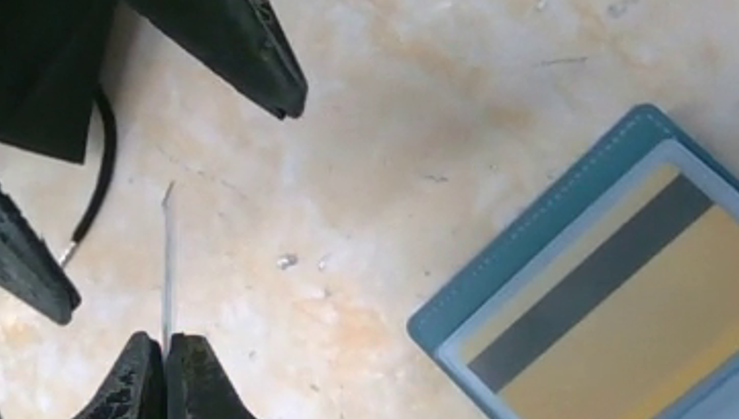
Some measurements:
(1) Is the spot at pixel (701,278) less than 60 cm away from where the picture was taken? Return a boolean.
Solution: true
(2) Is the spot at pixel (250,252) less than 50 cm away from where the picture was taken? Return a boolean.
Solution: true
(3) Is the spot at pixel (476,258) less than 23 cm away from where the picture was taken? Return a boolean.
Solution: false
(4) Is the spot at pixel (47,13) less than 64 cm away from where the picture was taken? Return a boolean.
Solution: true
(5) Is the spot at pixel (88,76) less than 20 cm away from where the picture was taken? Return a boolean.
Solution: false
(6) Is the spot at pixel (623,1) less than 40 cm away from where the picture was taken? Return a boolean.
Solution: true
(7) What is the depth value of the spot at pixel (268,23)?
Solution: About 19.7 cm.
